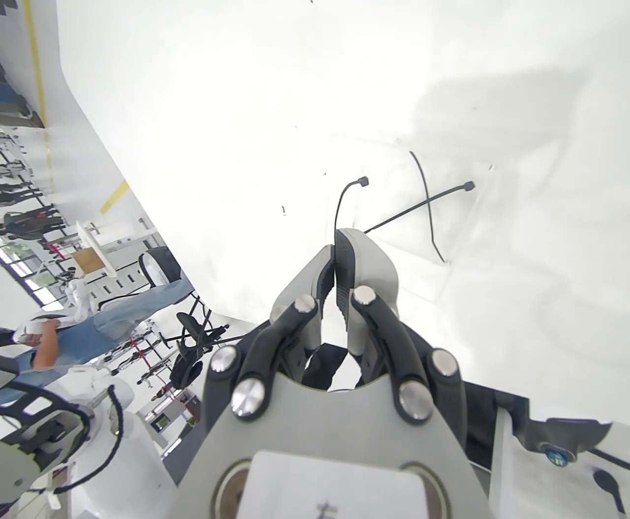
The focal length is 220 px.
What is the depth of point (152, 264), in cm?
249.6
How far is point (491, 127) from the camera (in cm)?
12.2
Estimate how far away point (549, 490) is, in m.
1.064
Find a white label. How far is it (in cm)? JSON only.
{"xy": [285, 485], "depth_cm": 4.3}
